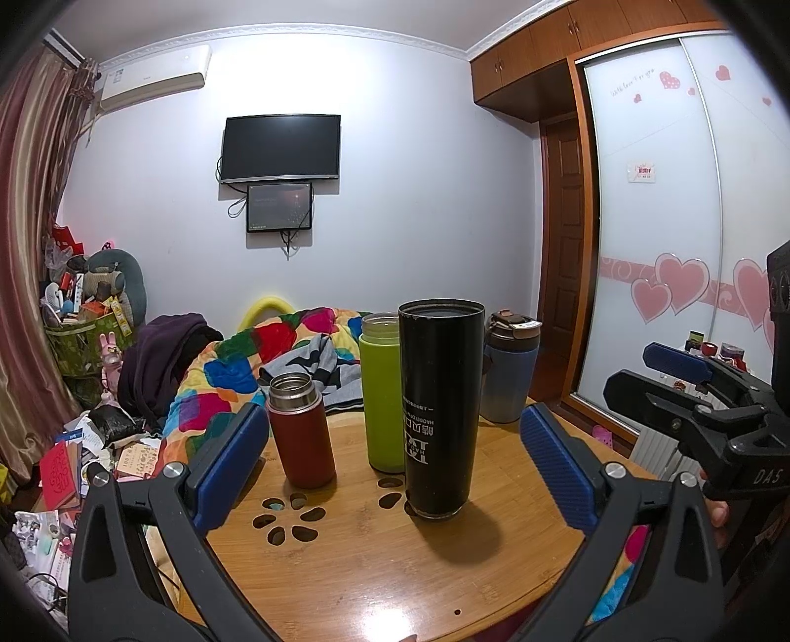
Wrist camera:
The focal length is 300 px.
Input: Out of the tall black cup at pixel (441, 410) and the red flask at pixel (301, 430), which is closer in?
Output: The tall black cup, I think.
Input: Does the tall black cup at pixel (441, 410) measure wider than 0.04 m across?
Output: Yes
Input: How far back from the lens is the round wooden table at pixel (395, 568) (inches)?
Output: The depth is 7.6 in.
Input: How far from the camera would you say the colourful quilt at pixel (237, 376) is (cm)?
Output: It's roughly 76.8 cm from the lens.
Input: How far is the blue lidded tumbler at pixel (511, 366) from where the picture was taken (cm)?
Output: 37.7 cm or so.
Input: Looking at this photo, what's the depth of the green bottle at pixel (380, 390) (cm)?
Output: Somewhere near 29.8 cm.
